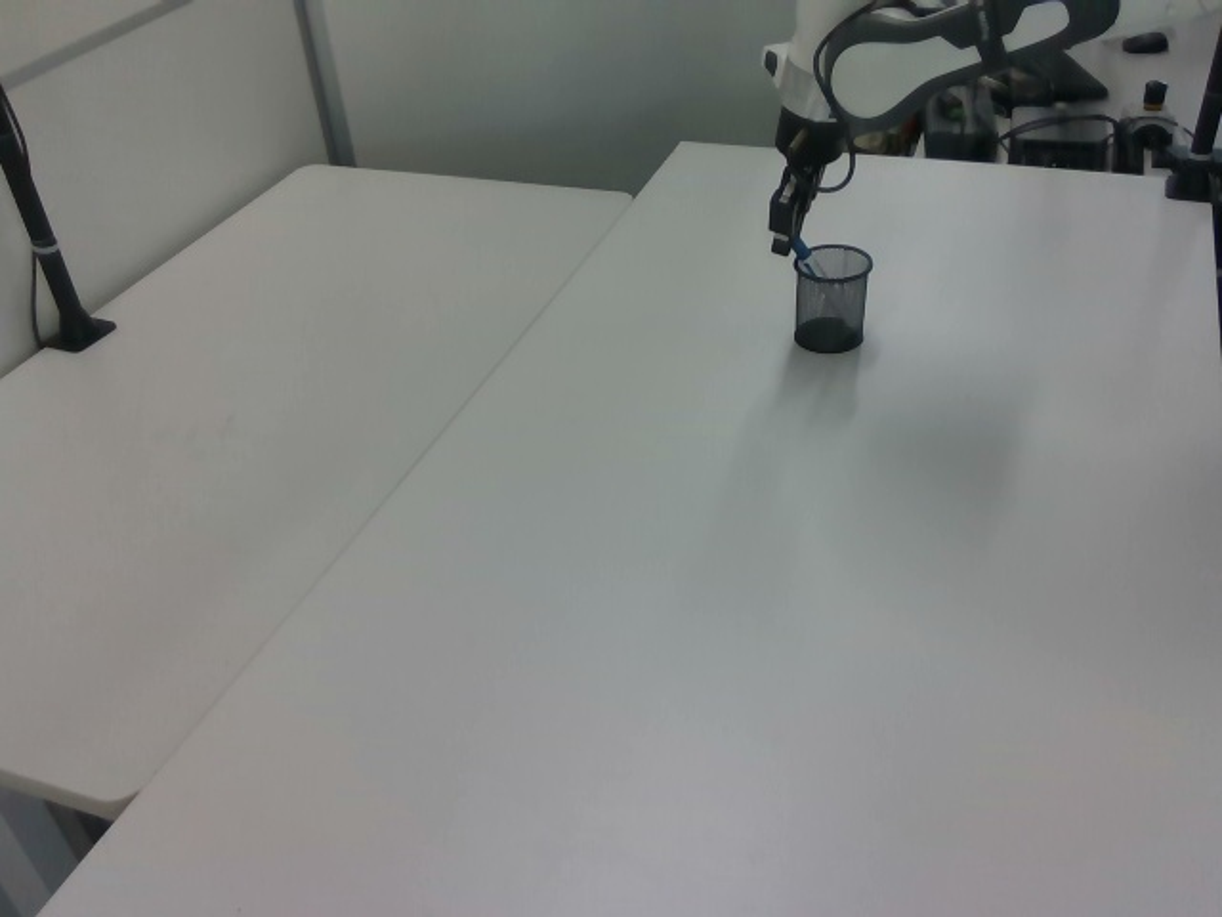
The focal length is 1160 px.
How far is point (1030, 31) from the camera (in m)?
0.952
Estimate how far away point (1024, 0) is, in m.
0.944
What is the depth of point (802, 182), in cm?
124.4
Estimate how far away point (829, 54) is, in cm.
105.9
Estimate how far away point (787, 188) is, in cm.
124.3
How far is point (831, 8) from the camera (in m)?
1.106
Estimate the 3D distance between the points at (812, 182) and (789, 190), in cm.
3.5
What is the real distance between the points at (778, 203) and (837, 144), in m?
0.085
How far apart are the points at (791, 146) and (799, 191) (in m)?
0.053
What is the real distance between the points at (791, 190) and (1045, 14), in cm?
34.8
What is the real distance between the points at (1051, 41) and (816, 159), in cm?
31.0
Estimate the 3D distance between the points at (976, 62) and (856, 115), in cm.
11.6
